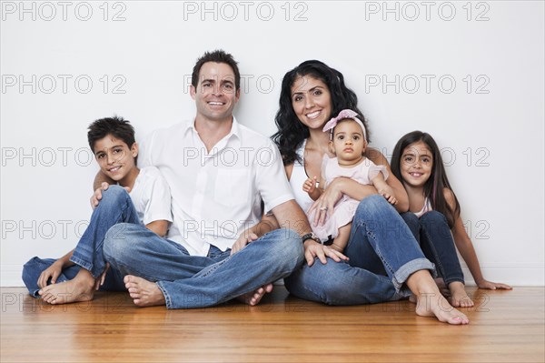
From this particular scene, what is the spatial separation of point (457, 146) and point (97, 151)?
1.67 meters

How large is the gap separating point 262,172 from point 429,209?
786mm

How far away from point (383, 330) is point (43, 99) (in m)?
1.93

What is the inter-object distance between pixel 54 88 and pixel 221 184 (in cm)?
97

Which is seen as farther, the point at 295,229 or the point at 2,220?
the point at 2,220

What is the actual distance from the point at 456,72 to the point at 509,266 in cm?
96

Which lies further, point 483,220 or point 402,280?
point 483,220

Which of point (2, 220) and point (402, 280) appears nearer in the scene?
point (402, 280)

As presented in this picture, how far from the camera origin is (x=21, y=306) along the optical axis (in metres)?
2.27

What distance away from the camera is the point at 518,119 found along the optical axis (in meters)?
2.89

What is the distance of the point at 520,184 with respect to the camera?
289cm

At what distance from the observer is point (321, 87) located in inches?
104

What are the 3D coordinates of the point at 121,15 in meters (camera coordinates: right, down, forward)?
(-0.71, -0.78, 2.83)

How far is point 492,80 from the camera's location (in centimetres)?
288

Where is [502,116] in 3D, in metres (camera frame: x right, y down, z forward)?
(1.11, -0.31, 2.89)

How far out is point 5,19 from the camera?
9.25ft

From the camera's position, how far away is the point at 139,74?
2832 mm

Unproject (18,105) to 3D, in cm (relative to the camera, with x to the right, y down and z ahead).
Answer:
(-119, -36, 282)

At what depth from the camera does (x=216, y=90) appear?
8.28 ft

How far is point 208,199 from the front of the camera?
2.53 metres

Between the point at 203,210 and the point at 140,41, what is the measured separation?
0.91 m
